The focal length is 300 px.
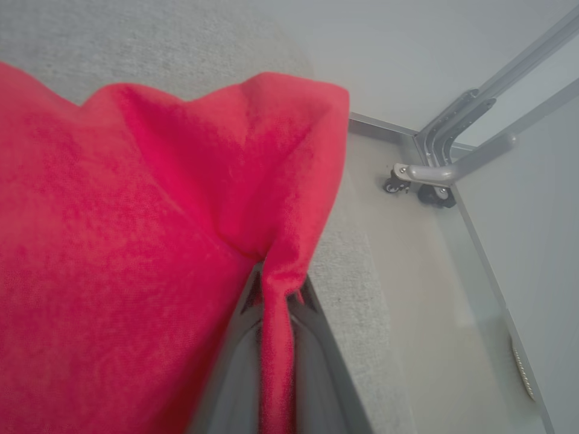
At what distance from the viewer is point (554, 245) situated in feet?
1.78

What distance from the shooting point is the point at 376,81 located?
664mm

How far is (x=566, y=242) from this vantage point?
20.71 inches

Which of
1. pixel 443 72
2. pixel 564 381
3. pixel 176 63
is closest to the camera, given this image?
pixel 176 63

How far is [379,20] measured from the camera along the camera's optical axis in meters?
0.55

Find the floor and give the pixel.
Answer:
[431,289]

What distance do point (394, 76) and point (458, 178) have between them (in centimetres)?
28.2

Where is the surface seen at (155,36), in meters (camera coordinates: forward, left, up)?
(0.155, 0.069, 0.092)

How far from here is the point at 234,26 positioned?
0.654ft

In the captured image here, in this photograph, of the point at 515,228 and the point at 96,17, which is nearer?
the point at 96,17

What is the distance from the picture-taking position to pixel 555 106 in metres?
0.59

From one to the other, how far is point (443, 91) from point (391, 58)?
0.18 metres

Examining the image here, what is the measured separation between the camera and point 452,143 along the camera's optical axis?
2.803 ft

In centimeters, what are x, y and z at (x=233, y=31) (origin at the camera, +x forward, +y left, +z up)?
(19.5, 3.6, 11.8)

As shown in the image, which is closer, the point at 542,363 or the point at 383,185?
the point at 542,363

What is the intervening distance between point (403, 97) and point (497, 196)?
0.30 m

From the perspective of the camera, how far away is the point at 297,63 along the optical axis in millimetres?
226

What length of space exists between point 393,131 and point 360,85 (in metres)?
0.20
